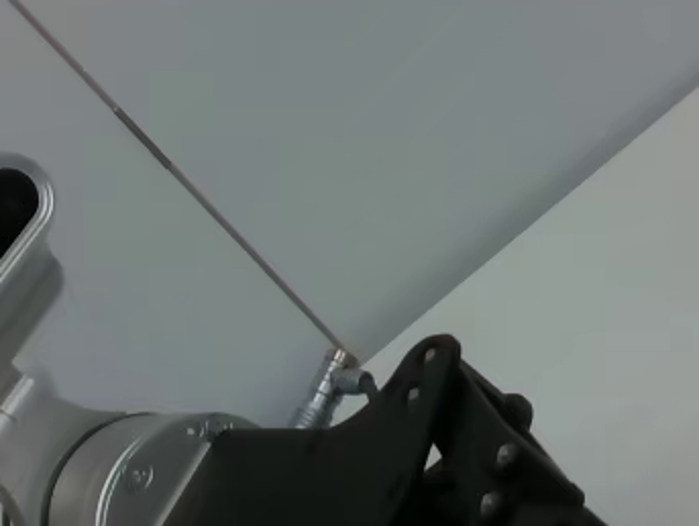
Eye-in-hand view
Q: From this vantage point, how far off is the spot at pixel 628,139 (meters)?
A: 0.756
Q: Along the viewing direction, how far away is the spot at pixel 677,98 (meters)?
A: 0.753
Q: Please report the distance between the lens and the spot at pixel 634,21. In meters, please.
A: 0.730
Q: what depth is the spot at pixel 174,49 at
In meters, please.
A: 0.668
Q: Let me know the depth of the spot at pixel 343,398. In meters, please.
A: 0.738
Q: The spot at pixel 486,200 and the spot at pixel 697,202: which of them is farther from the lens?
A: spot at pixel 486,200
